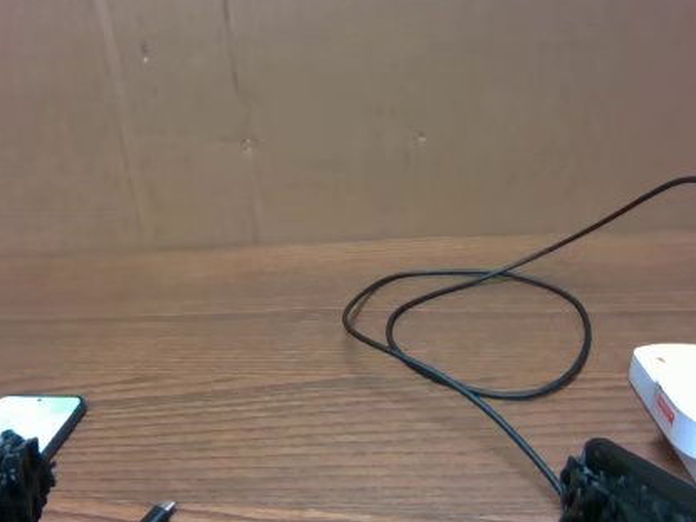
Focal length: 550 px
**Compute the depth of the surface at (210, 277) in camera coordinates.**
Somewhere near 57.7cm.

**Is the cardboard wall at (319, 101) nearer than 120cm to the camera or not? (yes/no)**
yes

